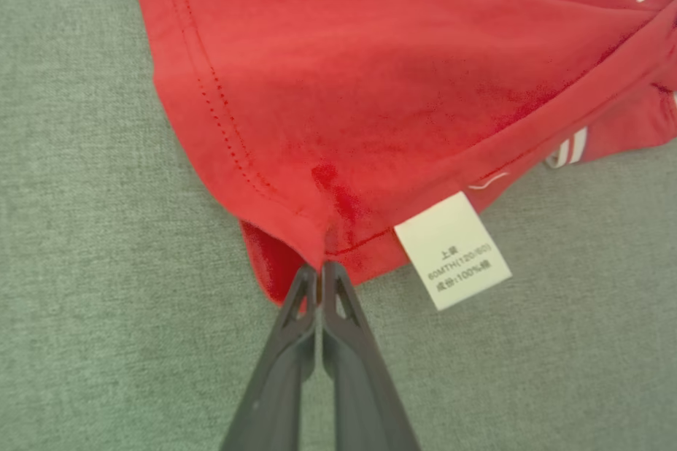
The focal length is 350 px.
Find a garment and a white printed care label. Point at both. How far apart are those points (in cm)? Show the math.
Garment: pixel (364, 99), depth: about 12.4 cm
White printed care label: pixel (451, 250), depth: about 11.7 cm
Difference across the image: about 6.1 cm
Depth difference = 12.4 - 11.7 = 0.7 cm
Straight-line distance = sqrt(difference across the image^2 + depth difference^2) = sqrt(6.1^2 + 0.7^2) = 6.1 cm
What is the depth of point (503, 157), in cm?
12.9
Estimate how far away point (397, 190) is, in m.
0.12
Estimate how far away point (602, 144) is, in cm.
15.2
